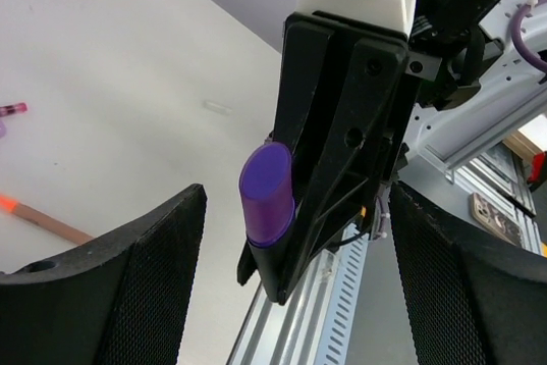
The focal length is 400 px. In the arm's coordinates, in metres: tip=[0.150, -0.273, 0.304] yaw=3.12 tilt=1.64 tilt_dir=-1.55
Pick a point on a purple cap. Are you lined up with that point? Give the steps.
Purple cap: pixel (265, 180)
Where the gripper would land if it went straight down: (294, 191)
Gap right in the picture ≈ -0.016 m
Gap up in the picture ≈ -0.007 m (as if seen from straight overhead; perspective puts the point's pixel above the landing spot)
Picture right, in the arm's axes = (cos(yaw), sin(yaw)) = (cos(3.12), sin(3.12)) = (-1.000, 0.022)
Picture up, in the arm's axes = (-sin(yaw), cos(yaw)) = (-0.022, -1.000)
Move = gap right * picture right + gap up * picture up = -0.016 * (-1.000, 0.022) + (-0.007) * (-0.022, -1.000) = (0.016, 0.007) m
Goal = tip + move = (0.150, -0.273) + (0.016, 0.007) = (0.166, -0.266) m
Length of the move = sqrt(0.016^2 + 0.007^2) = 0.017 m
Lined up (within 0.02 m)? 0.017 < 0.02, so yes
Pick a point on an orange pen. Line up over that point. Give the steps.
Orange pen: pixel (2, 201)
Where the gripper would land if it went straight down: (294, 191)
Gap right in the picture ≈ -0.136 m
Gap up in the picture ≈ 0.117 m (as if seen from straight overhead; perspective puts the point's pixel below the landing spot)
Picture right, in the arm's axes = (cos(yaw), sin(yaw)) = (cos(3.12), sin(3.12)) = (-1.000, 0.022)
Picture up, in the arm's axes = (-sin(yaw), cos(yaw)) = (-0.022, -1.000)
Move = gap right * picture right + gap up * picture up = -0.136 * (-1.000, 0.022) + 0.117 * (-0.022, -1.000) = (0.133, -0.120) m
Goal = tip + move = (0.150, -0.273) + (0.133, -0.120) = (0.283, -0.393) m
Length of the move = sqrt(0.133^2 + (-0.120)^2) = 0.179 m
Lined up to begin with (within 0.02 m)? 0.179 >= 0.02, so no
